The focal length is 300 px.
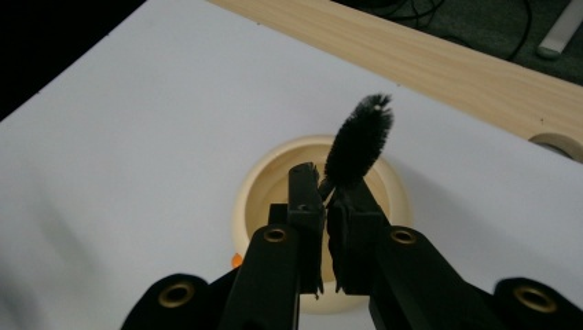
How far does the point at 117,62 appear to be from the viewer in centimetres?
39.9

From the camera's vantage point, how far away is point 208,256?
0.849 ft

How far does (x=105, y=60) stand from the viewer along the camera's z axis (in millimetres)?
406

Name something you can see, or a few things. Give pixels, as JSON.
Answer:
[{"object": "small black bristle brush", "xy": [358, 140]}]

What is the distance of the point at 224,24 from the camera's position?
38.2cm

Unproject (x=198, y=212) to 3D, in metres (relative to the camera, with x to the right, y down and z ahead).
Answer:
(-0.085, 0.043, 0.279)

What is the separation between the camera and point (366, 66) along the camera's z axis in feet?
1.146

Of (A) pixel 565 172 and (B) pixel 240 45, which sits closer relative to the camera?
(A) pixel 565 172

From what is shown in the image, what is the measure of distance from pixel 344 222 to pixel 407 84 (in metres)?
0.293

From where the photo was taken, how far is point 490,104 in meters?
0.299

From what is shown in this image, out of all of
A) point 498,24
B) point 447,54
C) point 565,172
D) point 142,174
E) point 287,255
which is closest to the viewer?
point 287,255

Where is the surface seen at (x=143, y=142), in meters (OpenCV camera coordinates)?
(-0.162, -0.026, 0.330)

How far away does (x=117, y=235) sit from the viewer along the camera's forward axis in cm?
28.8

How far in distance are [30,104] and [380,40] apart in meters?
0.470

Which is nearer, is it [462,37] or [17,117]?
[17,117]

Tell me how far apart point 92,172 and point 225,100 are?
168 mm

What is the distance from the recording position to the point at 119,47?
0.412 metres

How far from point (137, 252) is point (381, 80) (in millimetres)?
290
